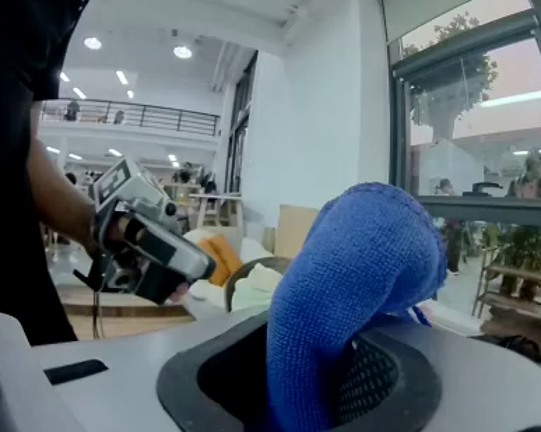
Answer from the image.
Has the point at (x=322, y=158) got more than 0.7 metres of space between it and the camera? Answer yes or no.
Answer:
yes
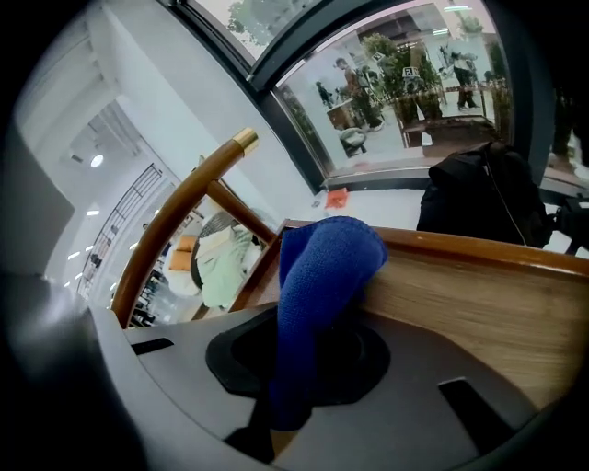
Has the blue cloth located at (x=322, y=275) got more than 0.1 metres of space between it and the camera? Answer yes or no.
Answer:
no
